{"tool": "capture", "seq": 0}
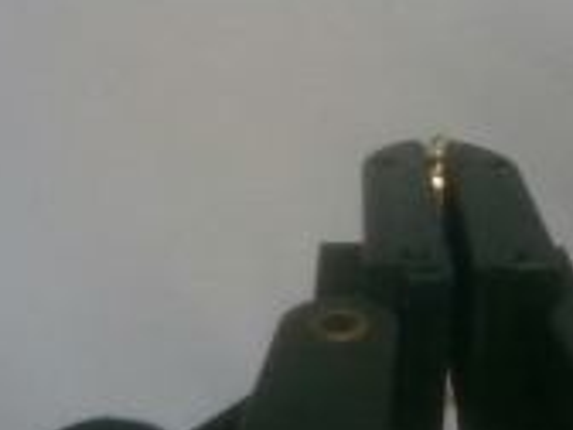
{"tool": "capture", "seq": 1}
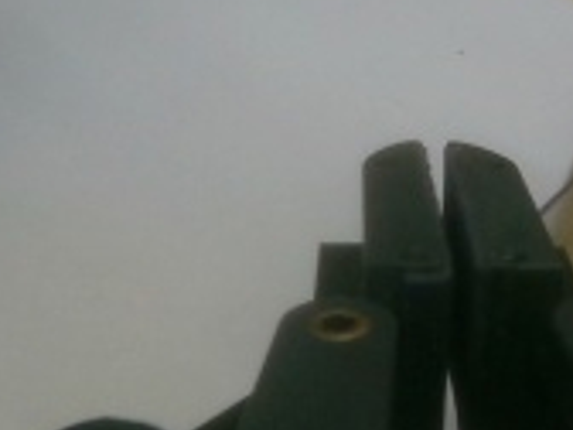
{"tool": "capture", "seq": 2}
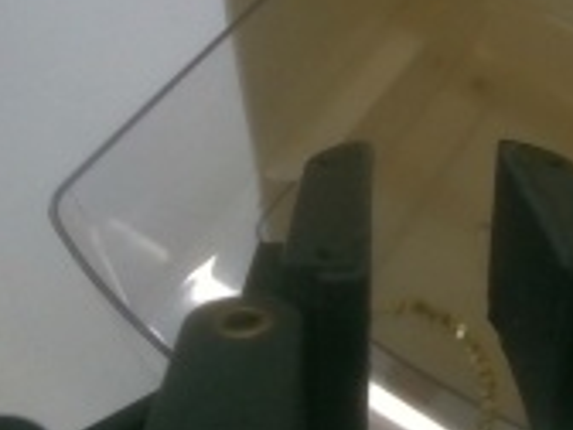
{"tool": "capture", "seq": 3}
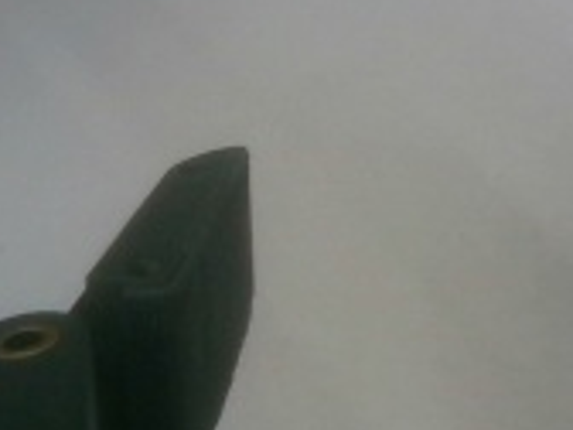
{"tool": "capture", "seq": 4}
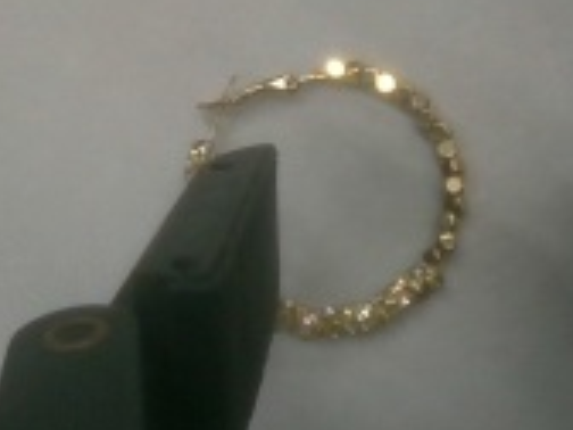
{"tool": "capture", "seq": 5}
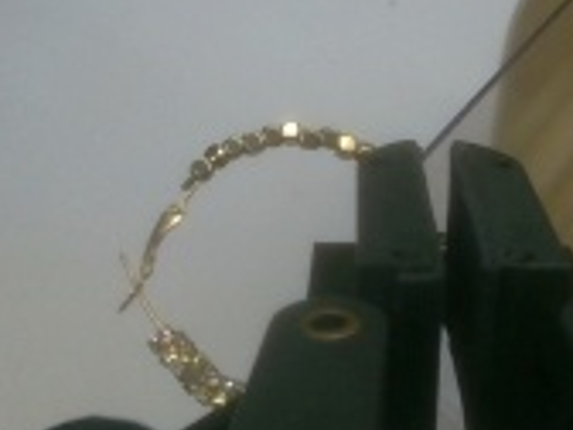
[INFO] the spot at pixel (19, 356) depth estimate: 312 millimeters
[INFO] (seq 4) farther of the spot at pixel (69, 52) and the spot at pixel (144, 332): the spot at pixel (69, 52)
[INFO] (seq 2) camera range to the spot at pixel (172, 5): 386 millimeters
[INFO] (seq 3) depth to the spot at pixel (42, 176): 286 millimeters
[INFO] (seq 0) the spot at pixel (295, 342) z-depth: 69 millimeters
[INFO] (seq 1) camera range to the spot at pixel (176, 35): 453 millimeters
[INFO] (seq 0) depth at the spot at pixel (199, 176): 221 millimeters
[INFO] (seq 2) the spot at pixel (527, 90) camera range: 320 millimeters
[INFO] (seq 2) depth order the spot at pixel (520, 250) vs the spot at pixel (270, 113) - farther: the spot at pixel (270, 113)
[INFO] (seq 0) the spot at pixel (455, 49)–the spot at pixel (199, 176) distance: 90 millimeters
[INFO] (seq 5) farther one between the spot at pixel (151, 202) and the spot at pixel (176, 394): the spot at pixel (151, 202)
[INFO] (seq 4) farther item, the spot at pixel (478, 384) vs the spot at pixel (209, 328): the spot at pixel (478, 384)
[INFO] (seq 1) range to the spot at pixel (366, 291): 80 millimeters
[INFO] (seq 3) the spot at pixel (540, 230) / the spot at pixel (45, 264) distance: 169 millimeters
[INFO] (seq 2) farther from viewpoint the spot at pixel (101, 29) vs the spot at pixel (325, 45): the spot at pixel (101, 29)
